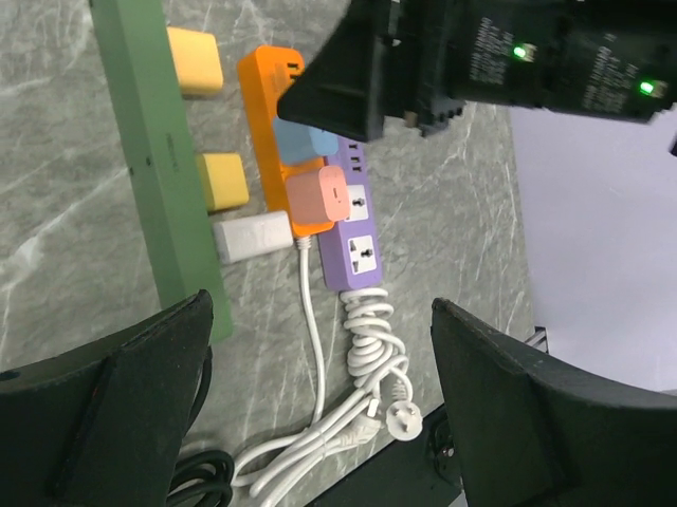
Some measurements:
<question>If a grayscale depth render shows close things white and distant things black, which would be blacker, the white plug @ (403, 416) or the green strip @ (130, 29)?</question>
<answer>the white plug</answer>
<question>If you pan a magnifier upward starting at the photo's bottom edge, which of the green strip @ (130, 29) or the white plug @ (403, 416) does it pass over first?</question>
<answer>the white plug</answer>
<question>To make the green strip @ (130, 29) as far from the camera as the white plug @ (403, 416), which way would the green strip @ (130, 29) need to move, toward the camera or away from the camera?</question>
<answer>away from the camera</answer>
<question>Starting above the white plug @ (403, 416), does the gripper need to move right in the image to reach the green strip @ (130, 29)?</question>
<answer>no</answer>
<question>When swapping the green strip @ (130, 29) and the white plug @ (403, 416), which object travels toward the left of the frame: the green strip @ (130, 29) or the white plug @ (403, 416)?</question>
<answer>the white plug</answer>
